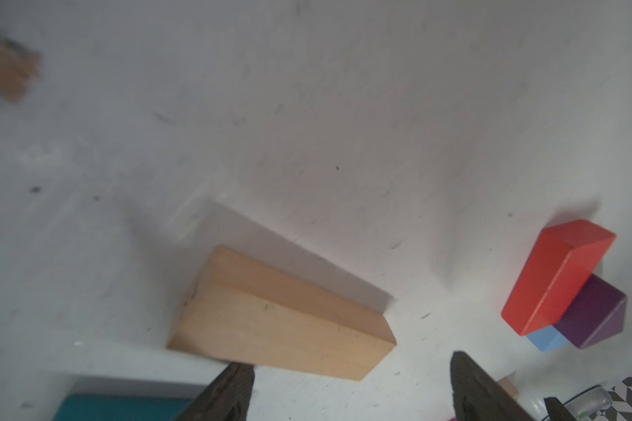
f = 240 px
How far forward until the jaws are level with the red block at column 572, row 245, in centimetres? That'd be 3.2 centimetres.
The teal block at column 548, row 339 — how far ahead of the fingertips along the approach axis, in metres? Estimated 0.050 metres.
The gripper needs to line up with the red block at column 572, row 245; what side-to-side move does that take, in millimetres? Close to 112 millimetres right.
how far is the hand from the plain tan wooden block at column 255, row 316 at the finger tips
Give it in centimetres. approx 4.1 centimetres
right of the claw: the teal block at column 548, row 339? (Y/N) Y.
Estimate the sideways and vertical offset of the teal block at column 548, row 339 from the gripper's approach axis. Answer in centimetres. Go 14.9 centimetres right and 5.8 centimetres down.
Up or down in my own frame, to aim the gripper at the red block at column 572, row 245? Shift up.
